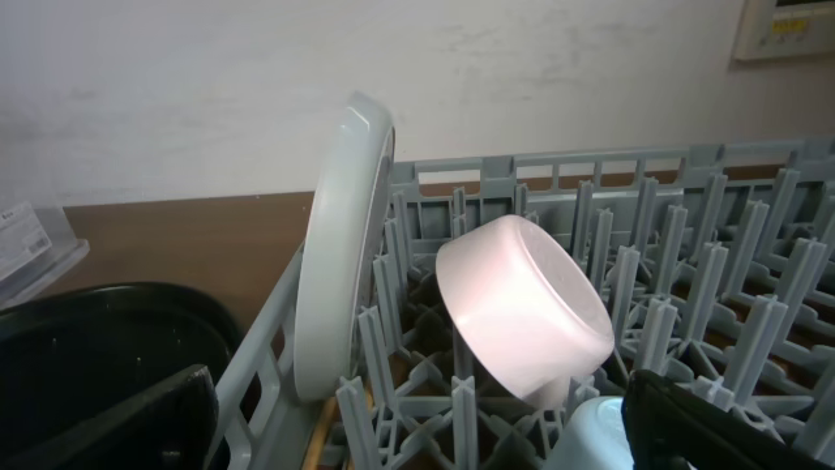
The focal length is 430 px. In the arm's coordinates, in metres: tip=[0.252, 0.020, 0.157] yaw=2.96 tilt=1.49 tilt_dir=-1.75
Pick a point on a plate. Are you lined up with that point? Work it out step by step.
Plate: at (342, 248)
Spot straight below the gripper: below the picture
Offset right in the picture: about -0.037 m
Offset up in the picture: about 0.105 m
Picture right, in the arm's axes = (cos(yaw), sin(yaw)) = (cos(2.96), sin(2.96)) = (-0.984, 0.181)
Picture up, in the arm's axes = (-sin(yaw), cos(yaw)) = (-0.181, -0.984)
Move = offset right * picture right + offset up * picture up = -0.037 * (-0.984, 0.181) + 0.105 * (-0.181, -0.984) = (0.017, -0.110) m
Target = tip + move = (0.252, 0.020) + (0.017, -0.110) = (0.269, -0.090) m
Length of the move = sqrt(0.017^2 + (-0.110)^2) = 0.111 m
Lined up (within 0.02 m)? 0.111 >= 0.02, so no
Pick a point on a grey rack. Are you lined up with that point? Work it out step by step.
Grey rack: at (679, 196)
Spot straight below the gripper: below the picture
Offset right in the picture: about 0.243 m
Offset up in the picture: about 0.306 m
Picture right, in the arm's axes = (cos(yaw), sin(yaw)) = (cos(2.96), sin(2.96)) = (-0.984, 0.181)
Picture up, in the arm's axes = (-sin(yaw), cos(yaw)) = (-0.181, -0.984)
Move = offset right * picture right + offset up * picture up = 0.243 * (-0.984, 0.181) + 0.306 * (-0.181, -0.984) = (-0.294, -0.257) m
Target = tip + move = (0.252, 0.020) + (-0.294, -0.257) = (-0.042, -0.237) m
Length of the move = sqrt((-0.294)^2 + (-0.257)^2) = 0.390 m
Lined up (within 0.02 m)? 0.390 >= 0.02, so no
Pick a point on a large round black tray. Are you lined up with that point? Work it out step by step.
Large round black tray: at (90, 341)
Spot straight below the gripper: below the picture
Offset right in the picture: about -0.322 m
Offset up in the picture: about 0.225 m
Picture right, in the arm's axes = (cos(yaw), sin(yaw)) = (cos(2.96), sin(2.96)) = (-0.984, 0.181)
Picture up, in the arm's axes = (-sin(yaw), cos(yaw)) = (-0.181, -0.984)
Move = offset right * picture right + offset up * picture up = -0.322 * (-0.984, 0.181) + 0.225 * (-0.181, -0.984) = (0.276, -0.280) m
Target = tip + move = (0.252, 0.020) + (0.276, -0.280) = (0.528, -0.260) m
Length of the move = sqrt(0.276^2 + (-0.280)^2) = 0.393 m
Lined up (within 0.02 m)? 0.393 >= 0.02, so no
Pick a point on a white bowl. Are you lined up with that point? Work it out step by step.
White bowl: at (523, 307)
Spot straight below the gripper: below the picture
Offset right in the picture: about 0.048 m
Offset up in the picture: about 0.102 m
Picture right, in the arm's axes = (cos(yaw), sin(yaw)) = (cos(2.96), sin(2.96)) = (-0.984, 0.181)
Picture up, in the arm's axes = (-sin(yaw), cos(yaw)) = (-0.181, -0.984)
Move = offset right * picture right + offset up * picture up = 0.048 * (-0.984, 0.181) + 0.102 * (-0.181, -0.984) = (-0.066, -0.092) m
Target = tip + move = (0.252, 0.020) + (-0.066, -0.092) = (0.186, -0.072) m
Length of the move = sqrt((-0.066)^2 + (-0.092)^2) = 0.113 m
Lined up (within 0.02 m)? 0.113 >= 0.02, so no
